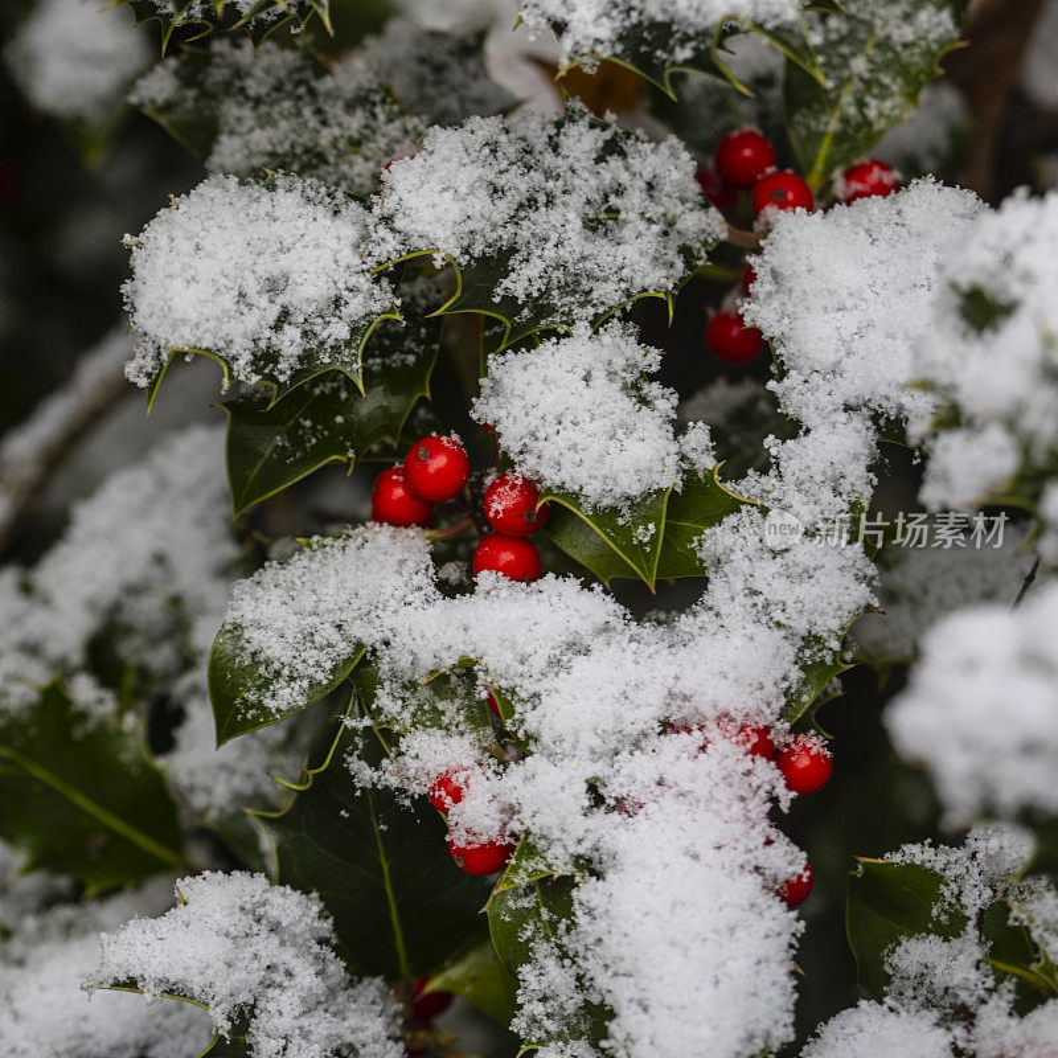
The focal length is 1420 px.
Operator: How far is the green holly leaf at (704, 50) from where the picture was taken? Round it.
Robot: I'd estimate 18 cm.
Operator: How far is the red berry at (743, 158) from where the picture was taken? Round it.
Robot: I'd estimate 21 cm.
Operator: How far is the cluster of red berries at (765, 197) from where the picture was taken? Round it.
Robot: I'd estimate 20 cm.
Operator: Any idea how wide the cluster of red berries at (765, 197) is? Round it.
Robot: The cluster of red berries at (765, 197): about 3 cm.
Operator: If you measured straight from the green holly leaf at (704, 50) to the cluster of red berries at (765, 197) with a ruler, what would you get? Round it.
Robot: Somewhere around 3 cm.
